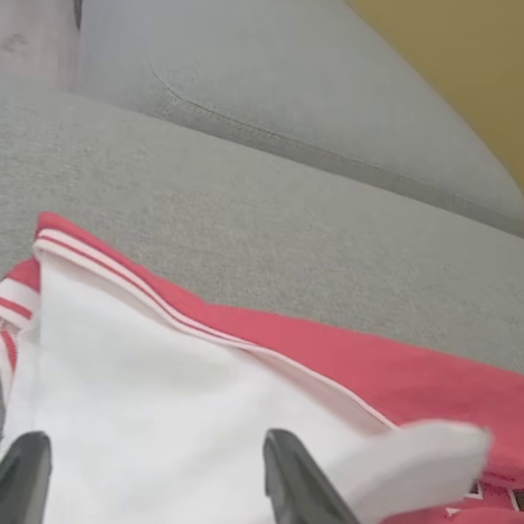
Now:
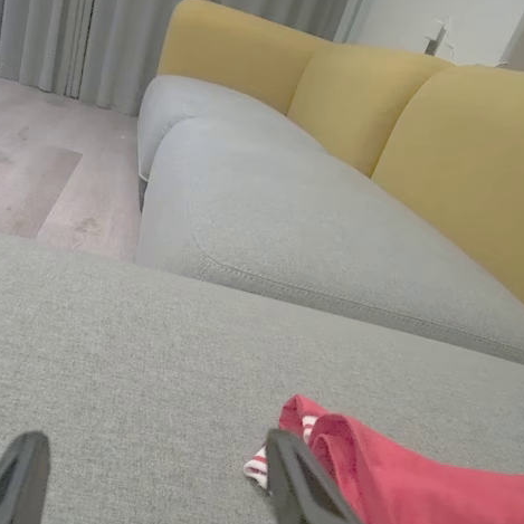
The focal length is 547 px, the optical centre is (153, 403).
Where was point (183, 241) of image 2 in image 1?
[138, 69]
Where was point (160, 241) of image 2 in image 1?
[108, 68]
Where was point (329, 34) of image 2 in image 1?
out of view
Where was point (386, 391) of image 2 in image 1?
[379, 266]
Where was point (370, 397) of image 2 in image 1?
[364, 273]
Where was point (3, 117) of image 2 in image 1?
out of view
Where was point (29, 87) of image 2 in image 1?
out of view
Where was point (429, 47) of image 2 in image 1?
out of view
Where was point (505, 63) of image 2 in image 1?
out of view
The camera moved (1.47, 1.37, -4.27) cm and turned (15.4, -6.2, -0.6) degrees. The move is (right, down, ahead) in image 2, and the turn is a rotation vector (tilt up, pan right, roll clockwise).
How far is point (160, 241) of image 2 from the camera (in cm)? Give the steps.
Same point in image 1: (108, 68)
Lens distortion: too large to triangulate
Depth: about 78.7 cm
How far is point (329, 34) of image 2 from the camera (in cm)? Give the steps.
Same point in image 1: out of view, so can't triangulate
Depth: about 315.7 cm
